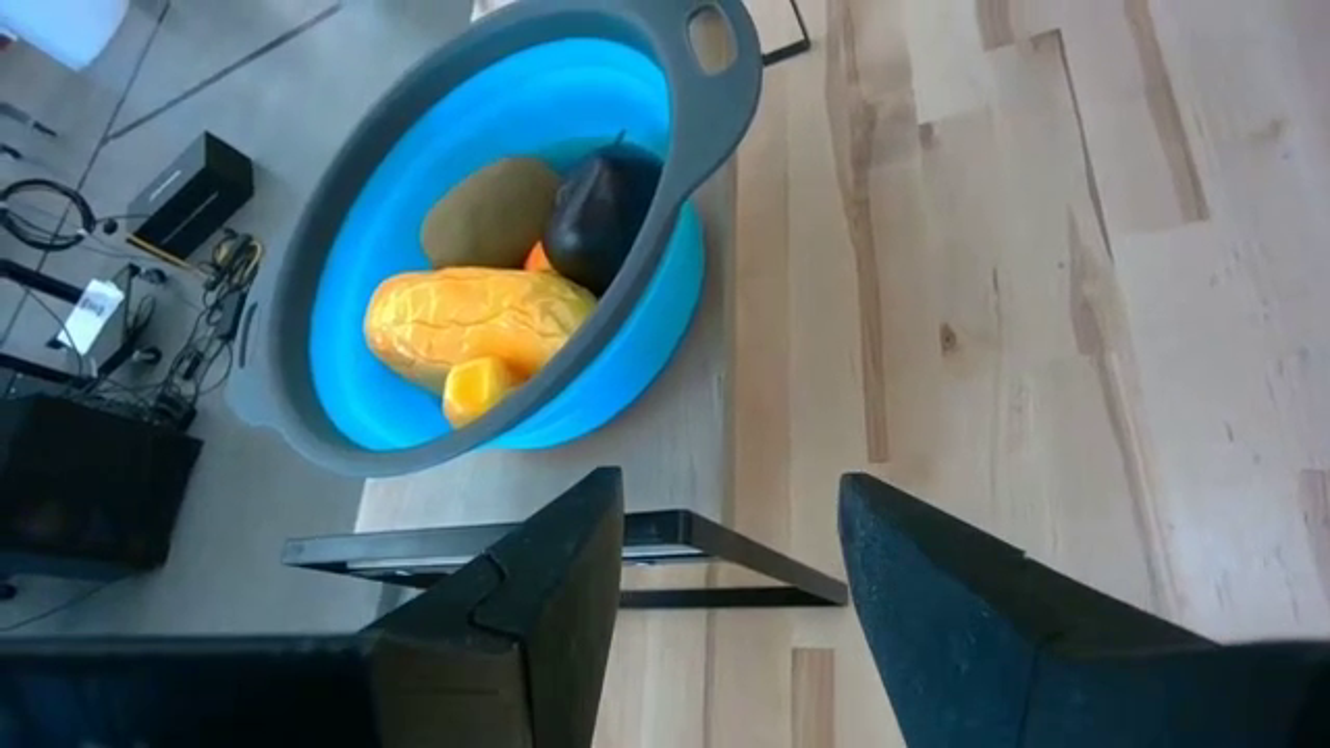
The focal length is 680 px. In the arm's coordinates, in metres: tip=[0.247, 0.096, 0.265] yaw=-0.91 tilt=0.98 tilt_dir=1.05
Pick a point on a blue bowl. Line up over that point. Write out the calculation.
Blue bowl: at (622, 125)
Going straight down, the gripper lands at: (977, 674)
Gap right in the picture ≈ -0.066 m
Gap up in the picture ≈ 0.191 m
Picture right, in the arm's axes = (cos(yaw), sin(yaw)) = (cos(-0.91), sin(-0.91)) = (0.614, -0.790)
Picture up, in the arm's axes = (-sin(yaw), cos(yaw)) = (0.790, 0.614)
Move = gap right × picture right + gap up × picture up = -0.066 × (0.614, -0.790) + 0.191 × (0.790, 0.614) = (0.110, 0.169) m
Goal = tip + move = (0.247, 0.096) + (0.110, 0.169) = (0.357, 0.265) m
Length of the move = √(0.110² + 0.169²) = 0.202 m
Lined up already (within 0.02 m)? 0.202 ≥ 0.02, so no
